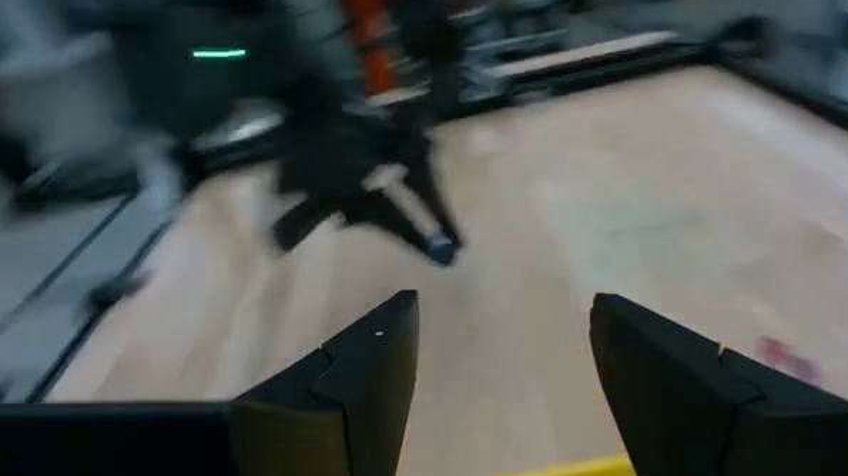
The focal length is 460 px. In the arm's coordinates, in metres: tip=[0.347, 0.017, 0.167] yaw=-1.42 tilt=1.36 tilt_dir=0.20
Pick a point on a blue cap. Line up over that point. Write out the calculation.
Blue cap: pixel (443, 248)
Where the gripper would land: below the image
Gap right in the image: about -0.046 m
Gap up in the image: about 0.195 m
Image right, in the arm's axes = (cos(yaw), sin(yaw)) = (cos(-1.42), sin(-1.42)) = (0.150, -0.989)
Image up, in the arm's axes = (-sin(yaw), cos(yaw)) = (0.989, 0.150)
Move = gap right * image right + gap up * image up = -0.046 * (0.150, -0.989) + 0.195 * (0.989, 0.150) = (0.186, 0.075) m
Goal = tip + move = (0.347, 0.017) + (0.186, 0.075) = (0.533, 0.092) m
Length of the move = sqrt(0.186^2 + 0.075^2) = 0.201 m
Lined up to begin with (within 0.02 m)? 0.201 >= 0.02, so no
